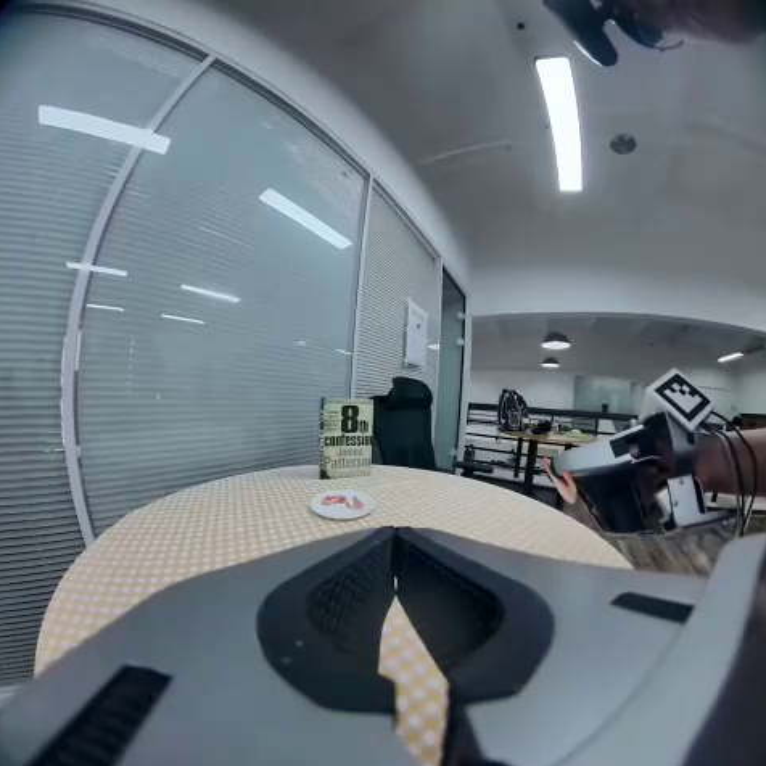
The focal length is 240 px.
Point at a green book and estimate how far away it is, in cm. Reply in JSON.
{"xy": [345, 438], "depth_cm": 75.4}
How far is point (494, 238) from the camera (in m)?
2.654
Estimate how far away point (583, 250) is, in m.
2.075
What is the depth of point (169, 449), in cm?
58.2
